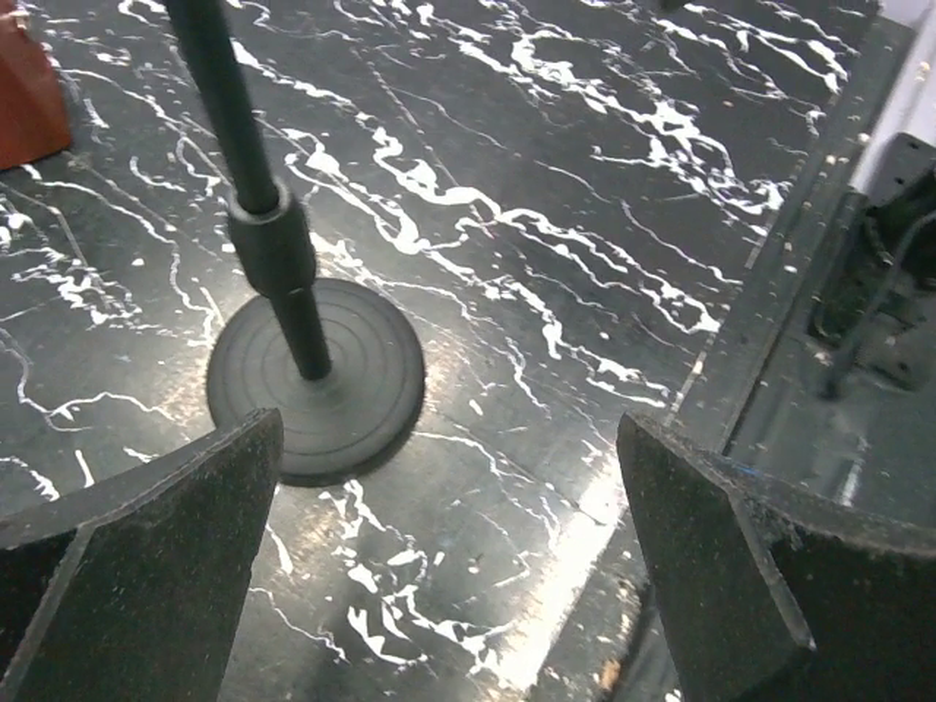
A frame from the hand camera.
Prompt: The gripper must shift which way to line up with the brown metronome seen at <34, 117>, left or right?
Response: left

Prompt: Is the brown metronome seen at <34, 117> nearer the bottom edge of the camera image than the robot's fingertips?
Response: no

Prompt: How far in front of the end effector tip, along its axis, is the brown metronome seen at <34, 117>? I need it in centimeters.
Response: 22.2 cm

